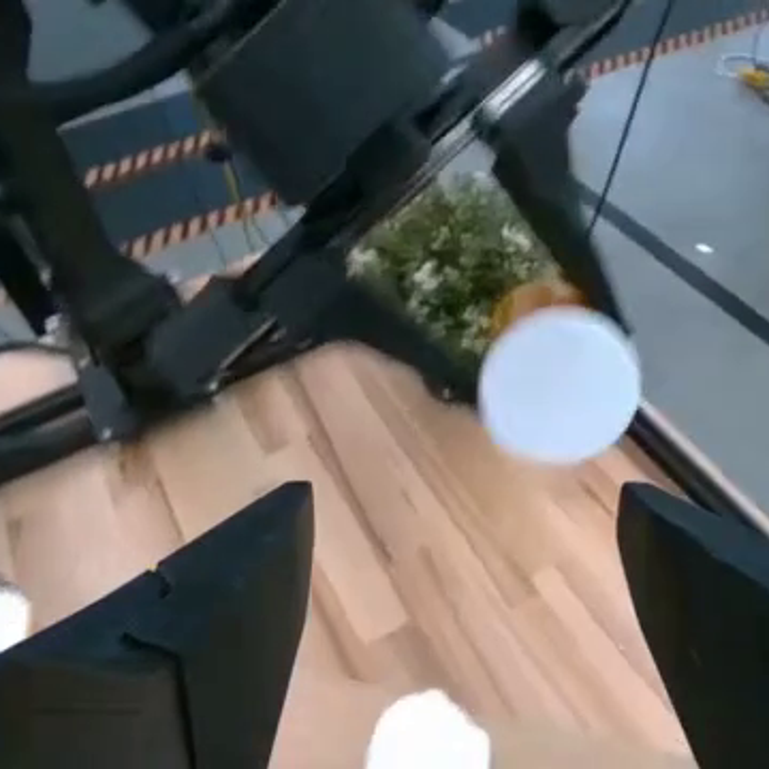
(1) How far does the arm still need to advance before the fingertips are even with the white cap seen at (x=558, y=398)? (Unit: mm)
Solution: 92 mm
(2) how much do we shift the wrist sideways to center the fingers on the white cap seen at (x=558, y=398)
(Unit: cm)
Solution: 3.3 cm to the right
